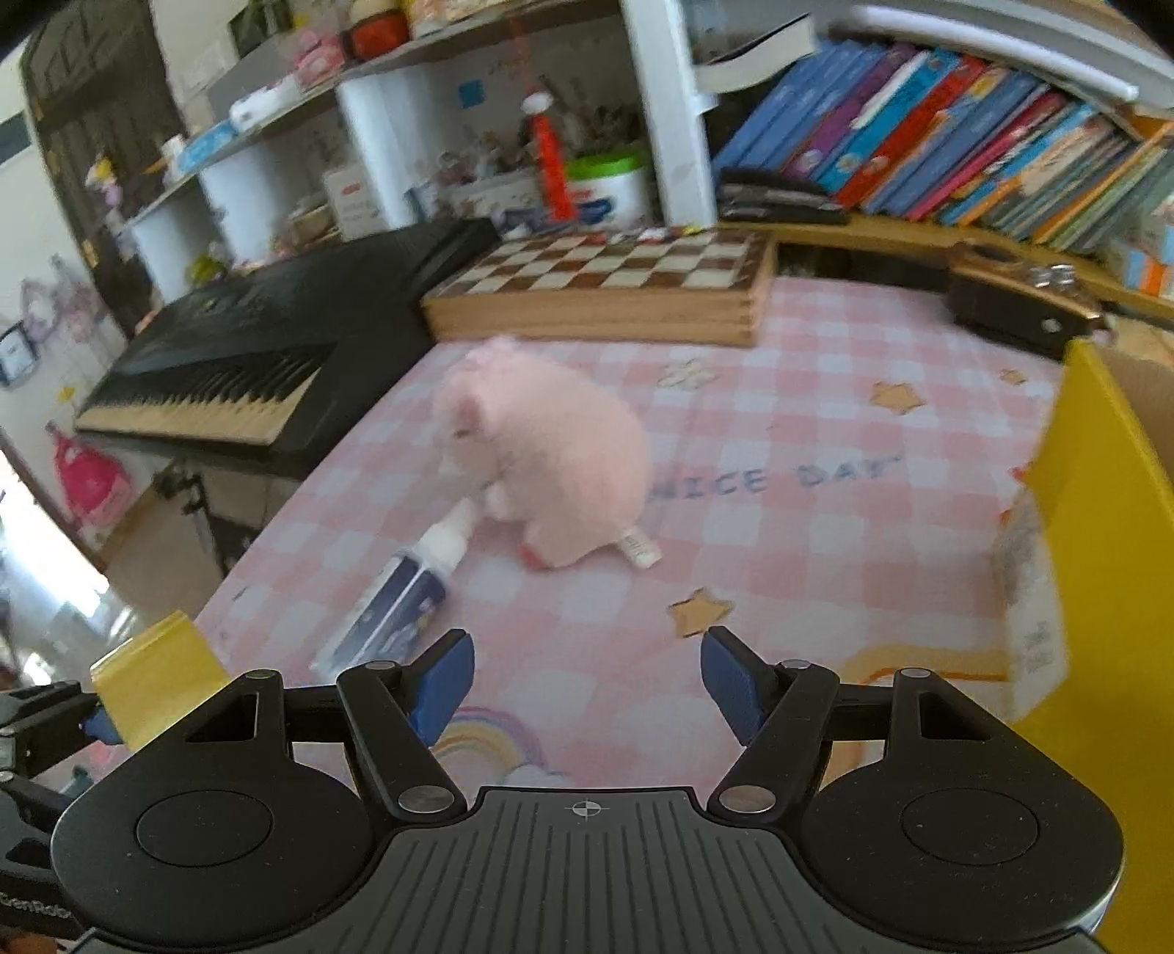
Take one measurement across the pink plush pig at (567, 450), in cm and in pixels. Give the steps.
Actual size: about 8.1 cm
Endpoints: (489, 516), (625, 403)
Apparent size = sqrt((625 - 489)^2 + (516 - 403)^2) = 177 px
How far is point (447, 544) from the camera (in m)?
0.25
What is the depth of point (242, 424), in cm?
43.7
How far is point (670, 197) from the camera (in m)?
0.44
